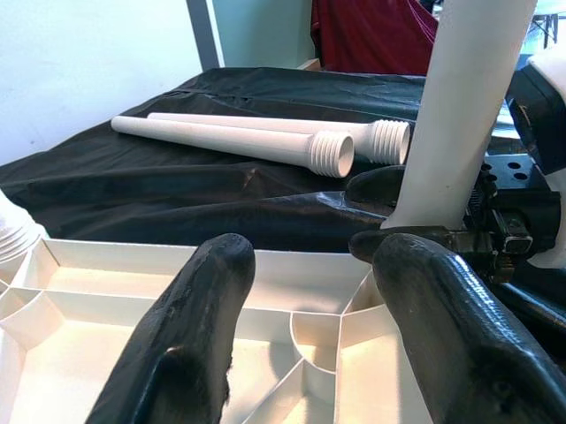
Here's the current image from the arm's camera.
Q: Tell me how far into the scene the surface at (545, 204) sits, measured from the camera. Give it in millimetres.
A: The distance between the lens and the surface at (545, 204) is 177 millimetres.
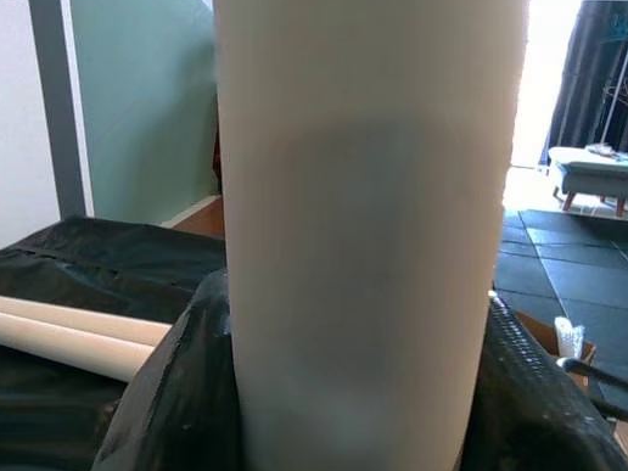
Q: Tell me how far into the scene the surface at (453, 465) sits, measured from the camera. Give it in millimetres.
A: The distance between the lens and the surface at (453, 465) is 65 millimetres.
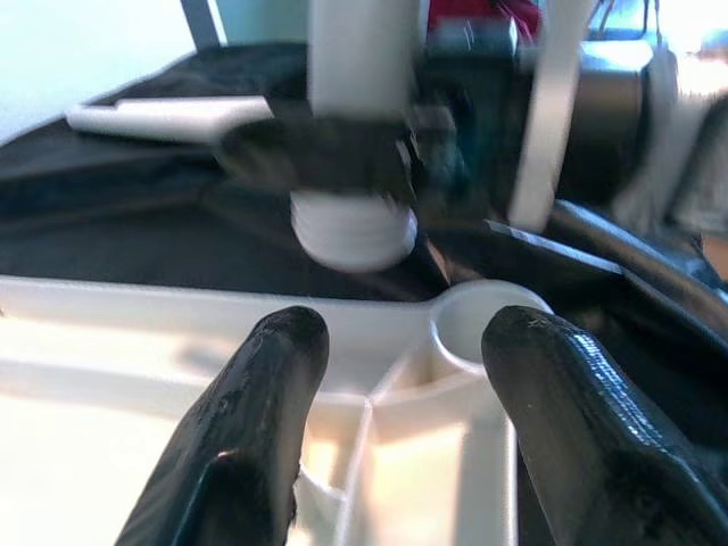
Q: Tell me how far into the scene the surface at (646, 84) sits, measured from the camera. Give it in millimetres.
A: The distance between the lens and the surface at (646, 84) is 128 millimetres.
